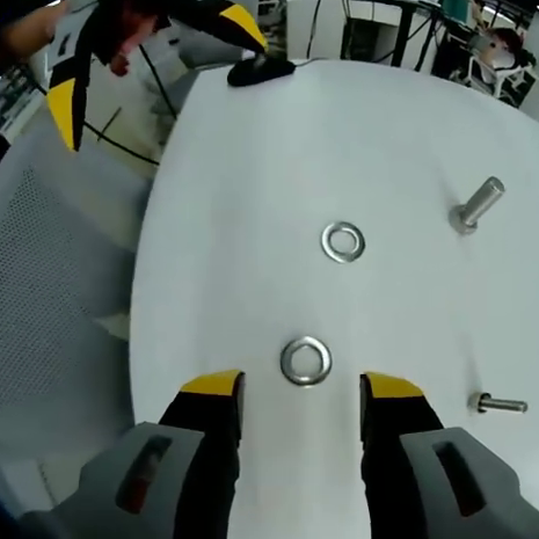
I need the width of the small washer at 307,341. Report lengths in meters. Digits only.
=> 0.035
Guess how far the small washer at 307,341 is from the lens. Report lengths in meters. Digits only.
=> 0.163
